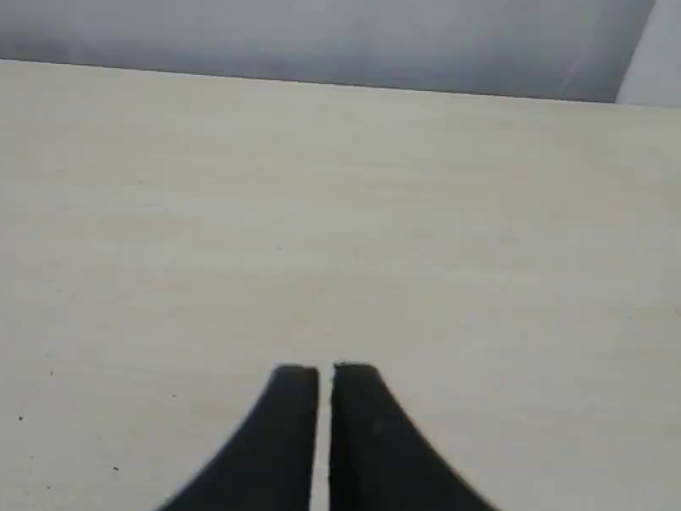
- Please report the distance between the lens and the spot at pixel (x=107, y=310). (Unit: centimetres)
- Estimated at 39.9 centimetres.
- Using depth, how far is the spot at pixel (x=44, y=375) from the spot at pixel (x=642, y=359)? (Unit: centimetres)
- Roughly 30.7 centimetres.
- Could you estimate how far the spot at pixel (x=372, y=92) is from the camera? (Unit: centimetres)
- Roughly 69.0 centimetres.
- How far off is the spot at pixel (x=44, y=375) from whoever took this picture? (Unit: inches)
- Maybe 14.0 inches.
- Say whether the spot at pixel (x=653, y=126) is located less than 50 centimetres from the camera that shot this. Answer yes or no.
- no
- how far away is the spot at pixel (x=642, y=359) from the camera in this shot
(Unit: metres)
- Maybe 0.410 metres.
